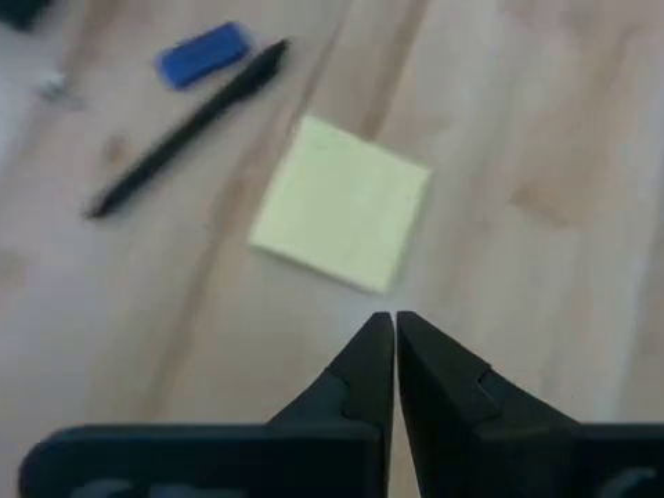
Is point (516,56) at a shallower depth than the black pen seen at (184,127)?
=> No
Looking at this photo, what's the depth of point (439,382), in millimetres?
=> Approximately 69 millimetres.
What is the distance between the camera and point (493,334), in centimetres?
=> The depth is 23 centimetres.
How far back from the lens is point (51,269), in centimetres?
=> 22 centimetres.
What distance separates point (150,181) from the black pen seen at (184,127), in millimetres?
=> Estimated: 33 millimetres.
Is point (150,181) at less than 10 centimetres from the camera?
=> No
